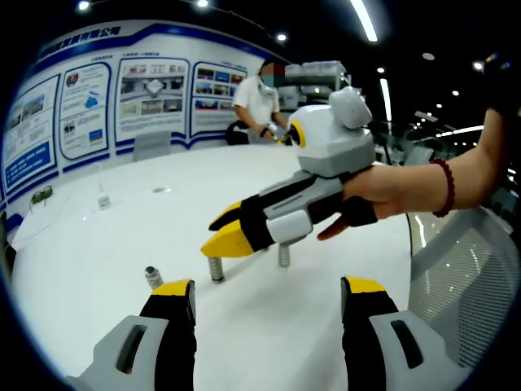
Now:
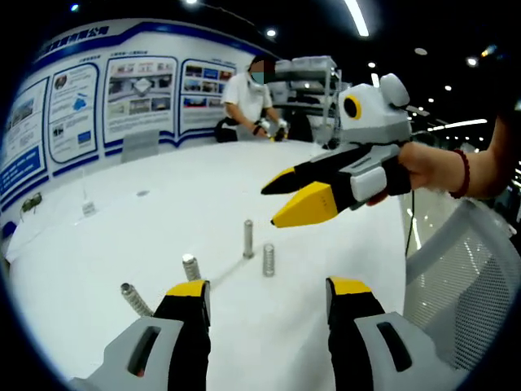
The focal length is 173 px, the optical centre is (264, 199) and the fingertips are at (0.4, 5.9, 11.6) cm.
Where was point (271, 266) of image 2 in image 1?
[286, 258]
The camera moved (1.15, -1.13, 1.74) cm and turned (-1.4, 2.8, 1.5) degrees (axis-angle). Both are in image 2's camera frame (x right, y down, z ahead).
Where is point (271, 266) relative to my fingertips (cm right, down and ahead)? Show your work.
Same point in image 1: (286, 258)
Lens distortion: too large to triangulate
Depth ≈ 21.5 cm
Right of the camera ≈ 0.9 cm
Down from the camera ≈ 8.8 cm
From the fingertips = (right, down, depth) − fingertips = (0.9, 8.8, 21.5) − (0.4, 5.9, 11.6) = (0.5, 2.9, 9.9) cm
Between the fingers? no
